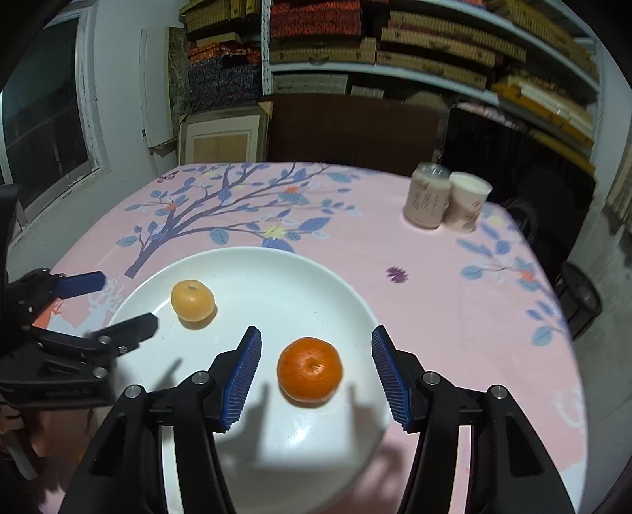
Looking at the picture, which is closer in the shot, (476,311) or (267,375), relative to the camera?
(267,375)

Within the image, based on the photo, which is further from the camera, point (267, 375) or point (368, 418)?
point (267, 375)

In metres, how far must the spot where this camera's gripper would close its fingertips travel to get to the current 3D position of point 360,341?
0.07

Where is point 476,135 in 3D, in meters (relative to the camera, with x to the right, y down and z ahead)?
(0.687, -0.579, 0.765)

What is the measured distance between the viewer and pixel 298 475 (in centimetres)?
12.1

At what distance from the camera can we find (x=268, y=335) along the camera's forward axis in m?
0.21

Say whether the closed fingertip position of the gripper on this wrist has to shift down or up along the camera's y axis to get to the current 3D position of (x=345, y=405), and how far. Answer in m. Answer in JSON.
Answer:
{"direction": "down", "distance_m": 0.065}

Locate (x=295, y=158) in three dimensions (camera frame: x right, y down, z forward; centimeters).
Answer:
(-11.5, -57.4, 116.2)

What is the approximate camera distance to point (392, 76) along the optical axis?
0.84m

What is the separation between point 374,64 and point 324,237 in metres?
1.04

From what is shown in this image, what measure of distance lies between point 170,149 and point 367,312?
1640 millimetres

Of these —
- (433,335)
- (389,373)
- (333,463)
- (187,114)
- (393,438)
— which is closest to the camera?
(389,373)

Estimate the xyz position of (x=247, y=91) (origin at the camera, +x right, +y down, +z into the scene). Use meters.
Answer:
(-0.403, -1.010, 1.071)

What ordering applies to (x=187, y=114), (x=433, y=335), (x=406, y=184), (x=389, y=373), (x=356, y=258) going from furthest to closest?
(x=187, y=114), (x=406, y=184), (x=356, y=258), (x=433, y=335), (x=389, y=373)

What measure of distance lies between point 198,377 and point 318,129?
1.22 metres

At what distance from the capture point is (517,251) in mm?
306

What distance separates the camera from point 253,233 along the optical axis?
0.33 metres

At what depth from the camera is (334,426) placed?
0.15 metres

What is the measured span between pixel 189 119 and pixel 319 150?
85.8 cm

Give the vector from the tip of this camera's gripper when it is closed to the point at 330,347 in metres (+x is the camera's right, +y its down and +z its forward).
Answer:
(0.007, 0.017, 0.033)

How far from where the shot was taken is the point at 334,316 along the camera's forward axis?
0.21 meters

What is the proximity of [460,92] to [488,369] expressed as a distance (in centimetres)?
119.8

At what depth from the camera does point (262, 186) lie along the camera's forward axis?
44.7 cm

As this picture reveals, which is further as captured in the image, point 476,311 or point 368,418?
point 476,311

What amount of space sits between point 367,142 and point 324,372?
1.13 m

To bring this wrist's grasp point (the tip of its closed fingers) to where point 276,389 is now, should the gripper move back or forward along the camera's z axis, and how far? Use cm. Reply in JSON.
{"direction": "forward", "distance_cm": 4.4}

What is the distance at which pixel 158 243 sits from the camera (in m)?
0.31
